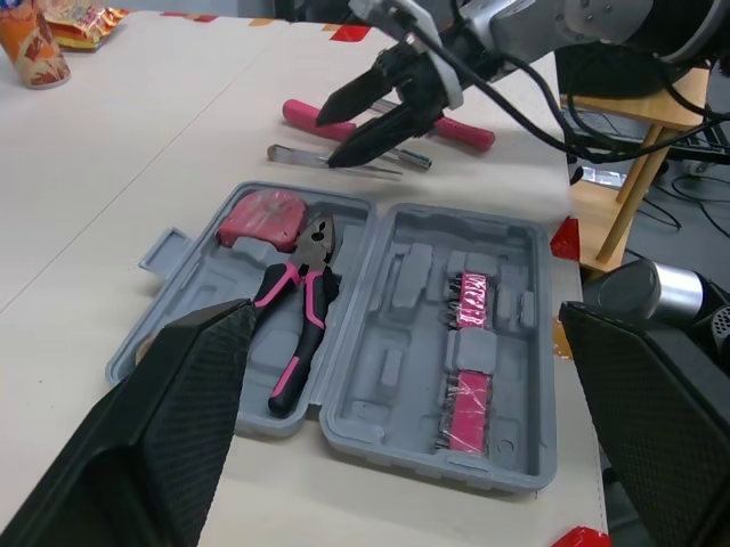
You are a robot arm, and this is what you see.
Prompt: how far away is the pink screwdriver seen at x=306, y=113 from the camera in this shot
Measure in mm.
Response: ~454 mm

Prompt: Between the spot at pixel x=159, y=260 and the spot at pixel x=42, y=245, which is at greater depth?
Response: the spot at pixel x=42, y=245

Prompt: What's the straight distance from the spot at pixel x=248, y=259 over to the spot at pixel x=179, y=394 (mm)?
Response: ~267 mm

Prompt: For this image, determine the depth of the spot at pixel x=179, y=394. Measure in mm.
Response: ~64 mm

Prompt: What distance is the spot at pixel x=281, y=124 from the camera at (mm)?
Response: ~485 mm

